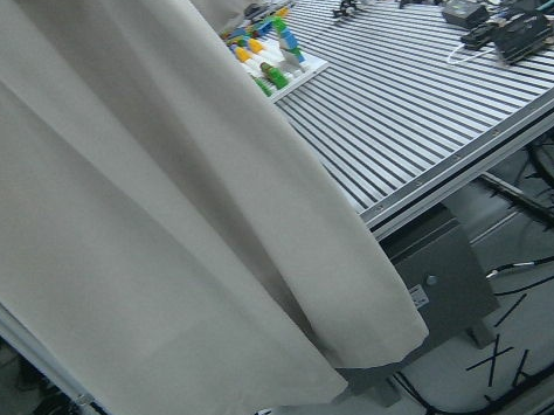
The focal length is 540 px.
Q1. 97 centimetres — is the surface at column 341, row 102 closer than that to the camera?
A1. no

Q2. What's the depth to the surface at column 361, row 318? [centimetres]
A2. 90.8

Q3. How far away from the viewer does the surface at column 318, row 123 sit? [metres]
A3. 1.332

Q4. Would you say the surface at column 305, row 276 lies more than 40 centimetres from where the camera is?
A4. yes

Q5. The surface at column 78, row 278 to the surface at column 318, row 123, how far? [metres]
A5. 0.707

